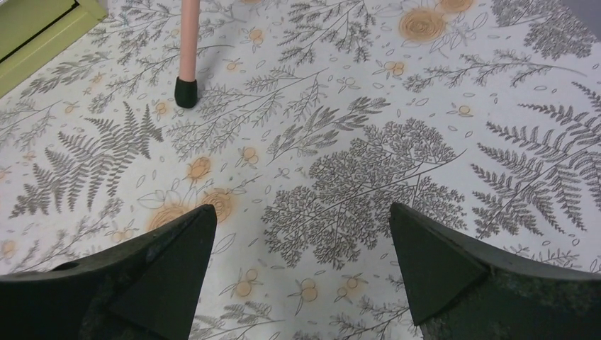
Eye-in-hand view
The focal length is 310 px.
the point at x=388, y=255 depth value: 20.9 centimeters
